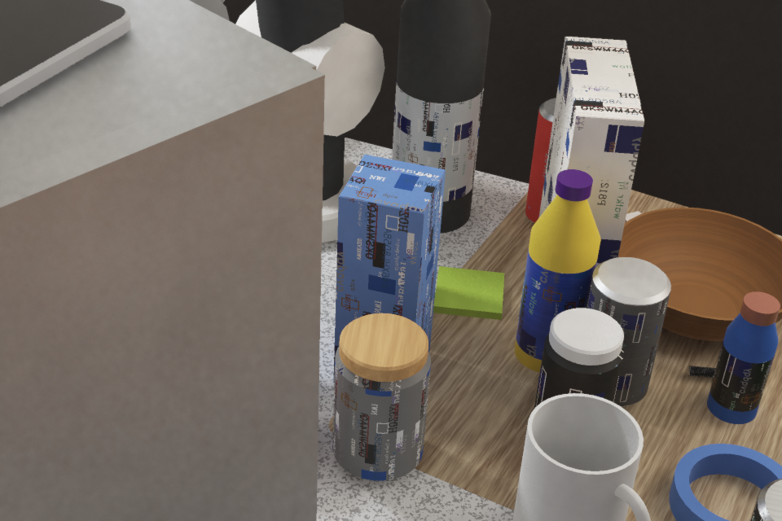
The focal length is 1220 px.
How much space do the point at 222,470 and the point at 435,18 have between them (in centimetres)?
67.4

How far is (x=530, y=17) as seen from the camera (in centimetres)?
160.0

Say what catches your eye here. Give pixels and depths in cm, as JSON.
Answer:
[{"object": "bottle", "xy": [745, 360], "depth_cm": 102.3}, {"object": "bowl", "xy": [705, 264], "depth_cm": 123.3}]

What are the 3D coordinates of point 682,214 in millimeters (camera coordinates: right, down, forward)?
(295, -47, 1233)

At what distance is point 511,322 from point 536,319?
88 millimetres

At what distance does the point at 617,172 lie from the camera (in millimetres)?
1059

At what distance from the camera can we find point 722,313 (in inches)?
46.67

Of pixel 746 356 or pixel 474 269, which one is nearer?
pixel 746 356

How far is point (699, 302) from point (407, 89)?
35.6 cm

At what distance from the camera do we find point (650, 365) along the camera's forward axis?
1056mm

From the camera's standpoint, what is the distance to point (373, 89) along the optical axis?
121.0 cm

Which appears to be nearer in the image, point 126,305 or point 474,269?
point 126,305

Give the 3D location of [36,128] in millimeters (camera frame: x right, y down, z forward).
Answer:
(-131, -49, 450)

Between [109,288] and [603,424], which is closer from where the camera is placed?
[109,288]

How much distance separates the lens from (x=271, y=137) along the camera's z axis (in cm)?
48.7

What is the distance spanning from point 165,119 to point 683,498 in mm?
636

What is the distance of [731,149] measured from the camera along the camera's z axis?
159.0 centimetres

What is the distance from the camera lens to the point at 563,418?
92.7 cm
